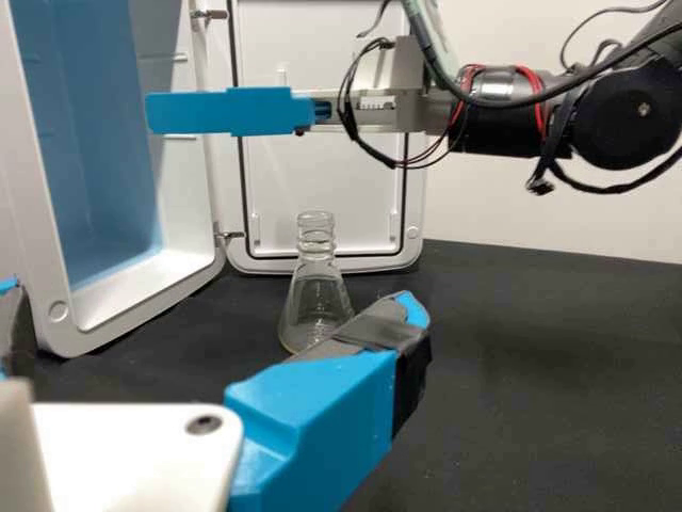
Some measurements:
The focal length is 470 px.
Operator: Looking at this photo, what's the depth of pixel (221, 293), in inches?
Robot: ~23.9 in
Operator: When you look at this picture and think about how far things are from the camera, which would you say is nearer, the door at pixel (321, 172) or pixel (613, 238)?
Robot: the door at pixel (321, 172)
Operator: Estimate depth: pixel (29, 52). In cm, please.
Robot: ~59.8 cm
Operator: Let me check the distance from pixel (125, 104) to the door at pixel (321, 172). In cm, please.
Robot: ~26.6 cm
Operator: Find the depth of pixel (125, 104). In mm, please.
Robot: ~622 mm
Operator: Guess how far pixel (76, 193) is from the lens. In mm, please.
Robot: ~686 mm
